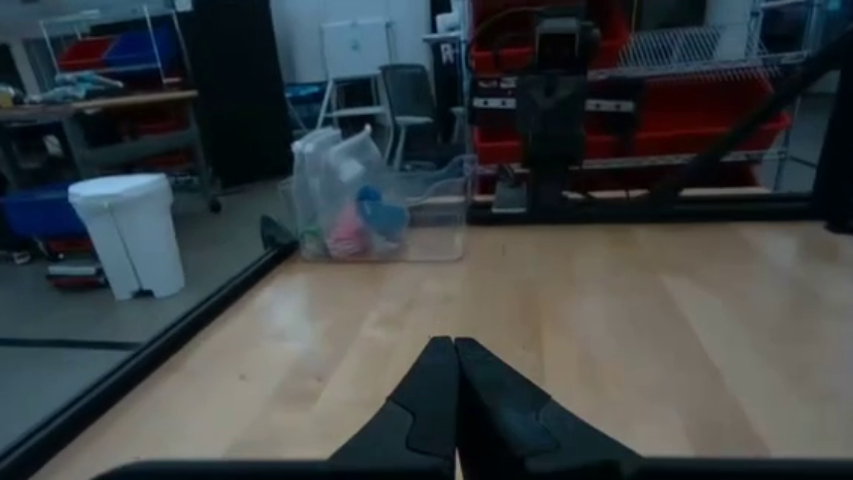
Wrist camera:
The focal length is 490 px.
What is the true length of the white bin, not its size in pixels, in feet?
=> 2.0 feet
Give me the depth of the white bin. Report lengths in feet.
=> 7.7 feet
